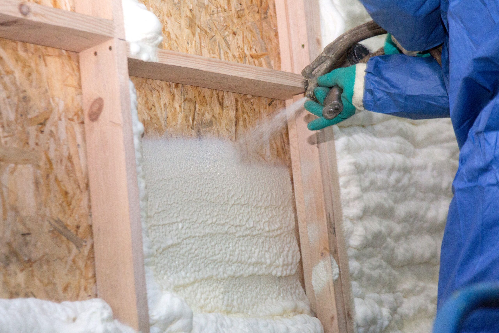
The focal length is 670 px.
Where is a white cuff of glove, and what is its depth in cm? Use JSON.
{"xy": [358, 87], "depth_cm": 152.6}
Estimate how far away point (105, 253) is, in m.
1.378
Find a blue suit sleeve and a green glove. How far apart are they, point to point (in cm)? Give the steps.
Blue suit sleeve: pixel (405, 87), depth ≈ 146.0 cm
Green glove: pixel (323, 91), depth ≈ 163.3 cm
Difference in the image plane ≈ 16.0 cm
Depth difference = 163.3 - 146.0 = 17.3 cm
Total distance = √(difference in the image plane² + depth difference²) = √(16.0² + 17.3²) = 23.6 cm
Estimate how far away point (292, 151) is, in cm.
177.8
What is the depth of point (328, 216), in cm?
170.9
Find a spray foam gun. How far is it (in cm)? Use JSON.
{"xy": [340, 59], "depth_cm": 162.2}
